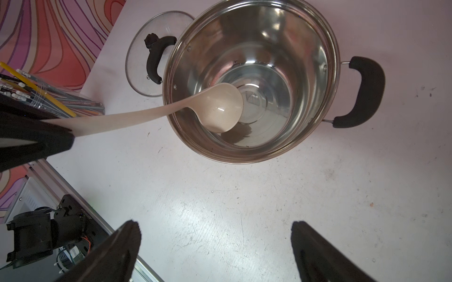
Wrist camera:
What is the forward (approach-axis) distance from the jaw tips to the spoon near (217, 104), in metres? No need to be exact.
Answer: around 0.22 metres
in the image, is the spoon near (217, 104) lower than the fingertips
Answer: no
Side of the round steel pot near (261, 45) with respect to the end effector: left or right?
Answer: right
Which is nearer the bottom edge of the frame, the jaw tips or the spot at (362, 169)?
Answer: the jaw tips
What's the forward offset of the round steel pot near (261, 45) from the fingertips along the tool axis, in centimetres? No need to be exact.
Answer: around 30 centimetres
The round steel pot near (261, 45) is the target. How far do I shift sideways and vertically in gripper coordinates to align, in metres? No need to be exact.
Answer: right 0.08 metres, up 0.11 metres
